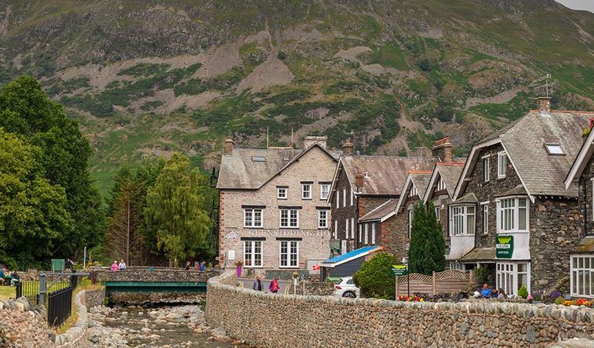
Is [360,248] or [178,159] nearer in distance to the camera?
[360,248]

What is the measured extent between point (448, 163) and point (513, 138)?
888 cm

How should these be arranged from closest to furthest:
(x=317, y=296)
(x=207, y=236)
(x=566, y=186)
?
(x=317, y=296)
(x=566, y=186)
(x=207, y=236)

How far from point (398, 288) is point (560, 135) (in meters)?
10.2

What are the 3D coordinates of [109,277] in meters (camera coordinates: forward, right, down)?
(60.56, -13.17, 7.28)

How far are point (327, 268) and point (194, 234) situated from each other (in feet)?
80.5

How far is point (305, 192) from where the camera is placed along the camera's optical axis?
248 ft

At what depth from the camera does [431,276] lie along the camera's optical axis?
127ft

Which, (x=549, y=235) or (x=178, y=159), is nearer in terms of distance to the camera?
(x=549, y=235)

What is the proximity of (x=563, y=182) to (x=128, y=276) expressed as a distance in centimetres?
3474

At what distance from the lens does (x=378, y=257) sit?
4096 cm

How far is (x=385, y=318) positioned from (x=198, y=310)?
1428 inches

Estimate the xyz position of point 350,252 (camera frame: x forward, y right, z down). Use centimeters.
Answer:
(5427, 337, 497)

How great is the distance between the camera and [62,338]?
898 inches

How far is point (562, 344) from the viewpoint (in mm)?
12907

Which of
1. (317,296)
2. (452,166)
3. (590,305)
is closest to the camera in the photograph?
(590,305)

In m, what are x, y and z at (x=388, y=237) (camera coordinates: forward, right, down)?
(54.12, 5.73, 3.96)

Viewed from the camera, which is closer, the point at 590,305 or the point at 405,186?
the point at 590,305

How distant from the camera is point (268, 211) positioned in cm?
7532

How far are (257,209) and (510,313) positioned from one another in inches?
2327

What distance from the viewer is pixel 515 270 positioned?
36.9 metres

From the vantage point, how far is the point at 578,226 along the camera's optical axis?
3547cm

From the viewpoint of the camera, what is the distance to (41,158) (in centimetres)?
5887
